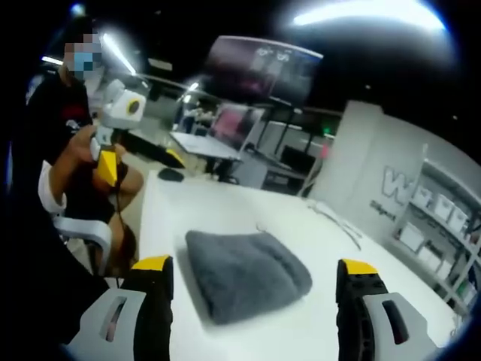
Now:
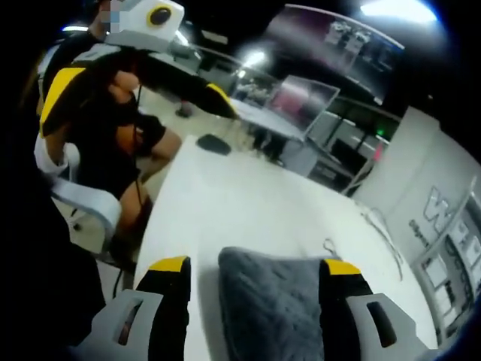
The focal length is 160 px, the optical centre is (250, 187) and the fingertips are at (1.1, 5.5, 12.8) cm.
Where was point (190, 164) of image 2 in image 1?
[157, 193]
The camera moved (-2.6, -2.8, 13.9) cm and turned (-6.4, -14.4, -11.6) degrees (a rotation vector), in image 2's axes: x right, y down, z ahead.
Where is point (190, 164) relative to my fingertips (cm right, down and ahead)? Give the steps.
Same point in image 1: (157, 193)
Lens distortion: too large to triangulate
Depth ≈ 32.6 cm
Right of the camera ≈ -12.9 cm
Down from the camera ≈ -5.0 cm
From the fingertips = (right, down, depth) - fingertips = (-12.9, -5.0, 32.6) - (1.1, 5.5, 12.8) = (-14.0, -10.5, 19.8) cm
Would the fingertips close on that exact spot? no
